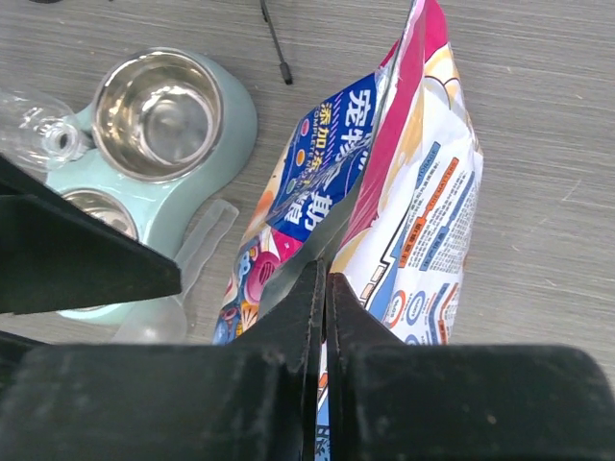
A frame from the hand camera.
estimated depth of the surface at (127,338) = 0.43 metres
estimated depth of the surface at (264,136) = 0.45 metres
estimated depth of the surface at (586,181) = 0.40 metres
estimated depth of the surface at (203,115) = 0.44 metres
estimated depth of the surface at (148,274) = 0.16 metres
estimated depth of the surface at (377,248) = 0.16 metres
